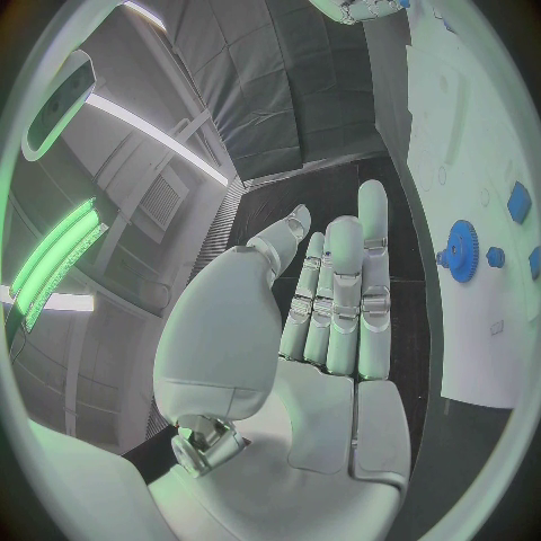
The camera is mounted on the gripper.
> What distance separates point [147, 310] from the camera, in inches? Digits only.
45.5
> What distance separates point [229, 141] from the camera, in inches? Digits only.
36.4
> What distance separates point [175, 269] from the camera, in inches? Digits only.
55.0
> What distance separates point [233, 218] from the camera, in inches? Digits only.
46.5
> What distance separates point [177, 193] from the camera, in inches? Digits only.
55.6
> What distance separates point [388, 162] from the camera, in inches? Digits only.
27.7
